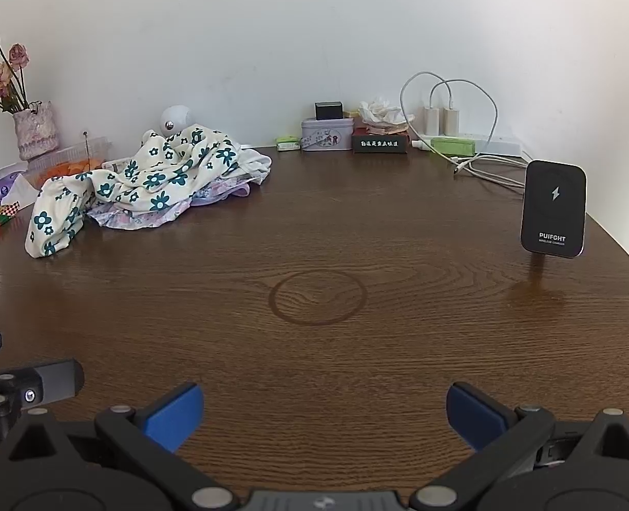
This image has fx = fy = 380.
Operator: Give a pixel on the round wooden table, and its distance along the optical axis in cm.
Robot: Not in view
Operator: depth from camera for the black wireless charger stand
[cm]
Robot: Around 30.3 cm
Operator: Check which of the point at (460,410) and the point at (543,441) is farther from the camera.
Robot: The point at (460,410)
